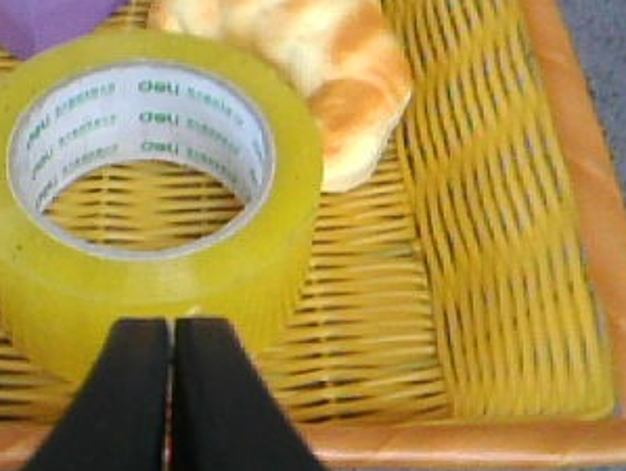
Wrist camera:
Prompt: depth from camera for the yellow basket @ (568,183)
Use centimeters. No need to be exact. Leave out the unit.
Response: 31

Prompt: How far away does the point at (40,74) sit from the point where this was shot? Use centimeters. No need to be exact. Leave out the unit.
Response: 32

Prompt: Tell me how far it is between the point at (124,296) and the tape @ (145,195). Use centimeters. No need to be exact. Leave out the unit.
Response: 9

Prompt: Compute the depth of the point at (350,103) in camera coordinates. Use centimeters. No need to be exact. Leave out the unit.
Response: 36

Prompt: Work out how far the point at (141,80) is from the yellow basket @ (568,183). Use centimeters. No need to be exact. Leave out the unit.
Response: 14

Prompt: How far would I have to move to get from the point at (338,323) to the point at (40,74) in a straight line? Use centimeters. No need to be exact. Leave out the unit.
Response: 12

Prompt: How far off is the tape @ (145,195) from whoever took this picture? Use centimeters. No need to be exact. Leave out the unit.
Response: 35

